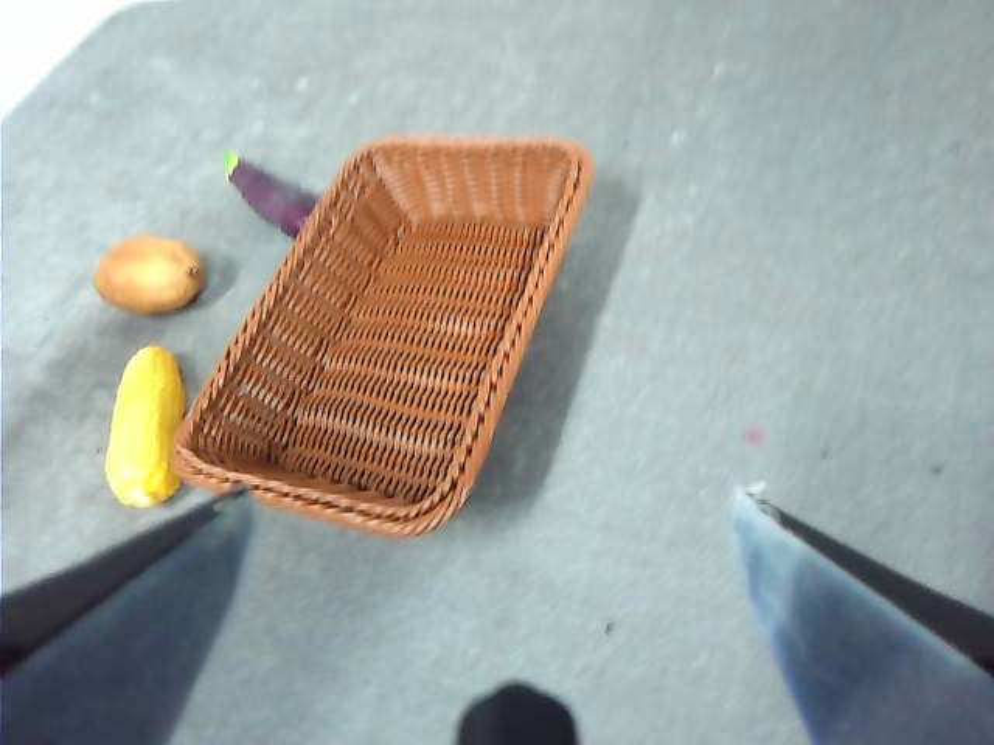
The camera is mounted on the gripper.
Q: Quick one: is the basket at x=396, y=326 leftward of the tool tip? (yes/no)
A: Yes.
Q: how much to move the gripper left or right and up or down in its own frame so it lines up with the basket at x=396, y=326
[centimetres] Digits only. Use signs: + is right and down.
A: [-7.8, 7.6]
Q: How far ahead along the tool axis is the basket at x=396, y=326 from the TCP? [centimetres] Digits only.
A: 35.2
